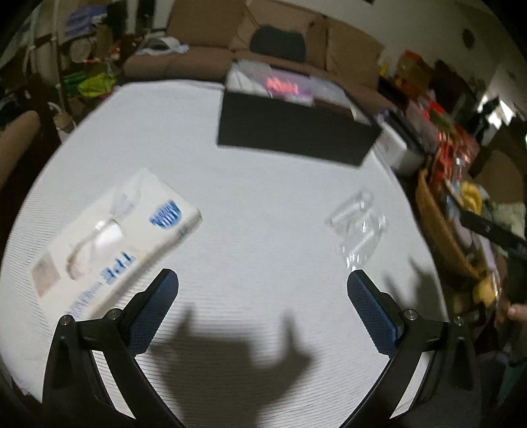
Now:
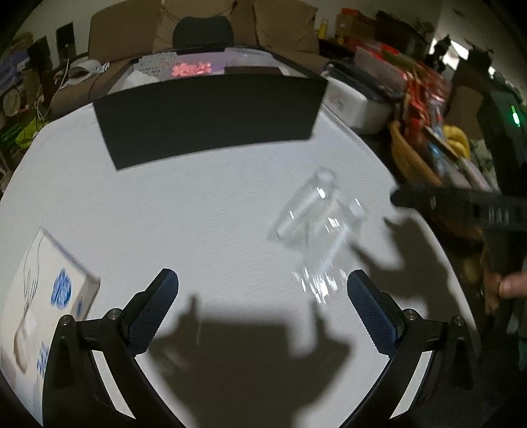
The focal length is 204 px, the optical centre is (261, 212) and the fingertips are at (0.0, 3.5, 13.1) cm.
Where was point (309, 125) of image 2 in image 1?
[360, 157]
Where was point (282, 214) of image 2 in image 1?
[336, 210]
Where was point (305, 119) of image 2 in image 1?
[358, 152]
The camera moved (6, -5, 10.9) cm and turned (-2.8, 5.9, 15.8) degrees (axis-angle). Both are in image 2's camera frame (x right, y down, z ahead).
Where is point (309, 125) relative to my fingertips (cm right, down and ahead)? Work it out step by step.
In image 1: (360, 157)
Lens distortion: too large to triangulate
Estimated depth ≈ 31.1 cm
Right of the camera ≈ 7.9 cm
Down from the camera ≈ -14.5 cm
From the fingertips = (right, down, depth) - fingertips = (7.9, -14.5, 31.1) - (0.0, 3.5, 13.1) = (7.9, -18.0, 18.0) cm
Is that point where the fingertips would close? no
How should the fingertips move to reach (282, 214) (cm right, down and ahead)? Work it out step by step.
In image 1: (336, 210)
Lens distortion: too large to triangulate
Estimated depth ≈ 23.1 cm
Right of the camera = (x - centre x) * depth / focal length = (282 - 261) * 23.1 / 204 = 2.4 cm
Down from the camera = (y - centre y) * depth / focal length = (214 - 212) * 23.1 / 204 = 0.2 cm
From the fingertips = (right, down, depth) - fingertips = (2.4, 0.2, 23.1) - (0.0, 3.5, 13.1) = (2.4, -3.3, 10.0) cm
Is that point where the fingertips would close? no
